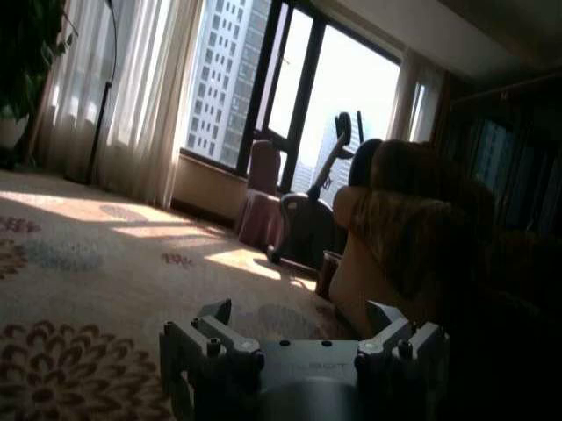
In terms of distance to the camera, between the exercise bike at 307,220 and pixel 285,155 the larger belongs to pixel 285,155.
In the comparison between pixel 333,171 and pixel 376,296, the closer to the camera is pixel 376,296.
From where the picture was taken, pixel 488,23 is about 2.82m away.
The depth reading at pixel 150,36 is 2.99m.
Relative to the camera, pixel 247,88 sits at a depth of 3.50m.
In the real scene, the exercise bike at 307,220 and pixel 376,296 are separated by 1.38m, point to point.
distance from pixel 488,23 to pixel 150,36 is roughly 3.45m
